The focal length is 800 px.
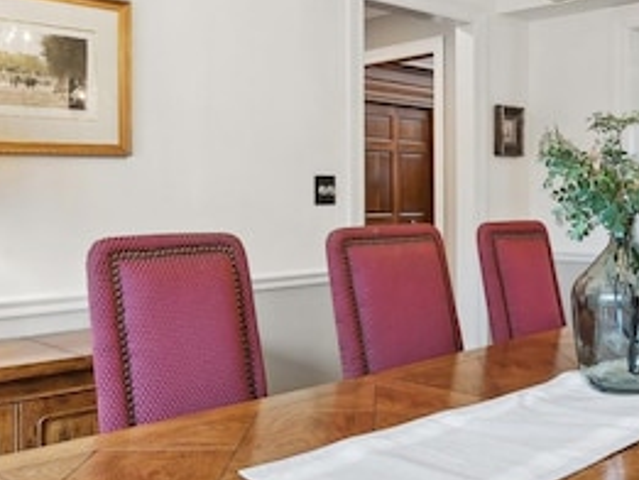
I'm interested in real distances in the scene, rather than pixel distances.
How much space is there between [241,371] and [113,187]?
1.17 meters

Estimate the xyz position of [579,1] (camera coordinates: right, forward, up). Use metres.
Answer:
(1.24, 3.67, 1.14)

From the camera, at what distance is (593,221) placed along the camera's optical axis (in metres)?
1.50

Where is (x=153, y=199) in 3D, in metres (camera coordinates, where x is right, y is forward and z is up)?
(-0.55, 2.77, 0.14)

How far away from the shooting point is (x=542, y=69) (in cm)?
407

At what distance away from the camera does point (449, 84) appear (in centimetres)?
421

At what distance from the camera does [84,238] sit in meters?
2.62

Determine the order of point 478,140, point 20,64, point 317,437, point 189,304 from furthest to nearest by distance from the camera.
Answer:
point 478,140, point 20,64, point 189,304, point 317,437

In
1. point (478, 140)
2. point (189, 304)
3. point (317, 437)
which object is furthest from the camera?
point (478, 140)

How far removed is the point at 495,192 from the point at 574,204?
2.56m

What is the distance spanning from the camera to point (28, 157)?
2512mm

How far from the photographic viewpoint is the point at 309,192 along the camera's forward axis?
3.21m

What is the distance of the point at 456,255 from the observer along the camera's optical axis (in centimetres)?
409

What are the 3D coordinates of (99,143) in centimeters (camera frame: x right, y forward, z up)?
(-68, 262, 31)

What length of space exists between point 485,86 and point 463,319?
118cm

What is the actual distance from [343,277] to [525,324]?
29.5 inches

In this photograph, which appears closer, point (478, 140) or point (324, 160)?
point (324, 160)

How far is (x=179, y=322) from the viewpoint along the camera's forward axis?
1.65 meters

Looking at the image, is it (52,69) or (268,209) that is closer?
(52,69)

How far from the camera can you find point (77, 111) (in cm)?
259

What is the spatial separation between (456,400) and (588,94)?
281 centimetres

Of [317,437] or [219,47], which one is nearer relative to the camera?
[317,437]

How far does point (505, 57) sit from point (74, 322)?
250cm
